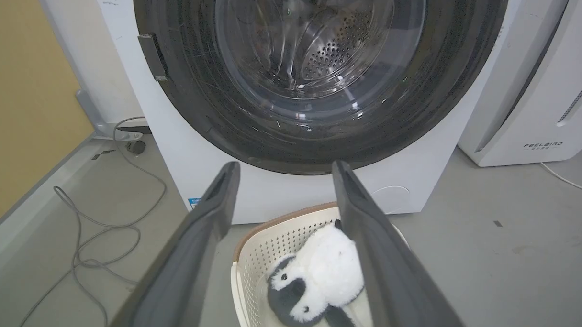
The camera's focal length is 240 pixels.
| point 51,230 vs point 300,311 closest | Point 300,311 |
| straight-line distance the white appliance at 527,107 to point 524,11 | 25.5 cm |
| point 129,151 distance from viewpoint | 94.8 cm |
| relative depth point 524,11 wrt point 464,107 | 11.9 cm |
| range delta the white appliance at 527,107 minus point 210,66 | 26.5 cm |
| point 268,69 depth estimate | 40.1 cm |
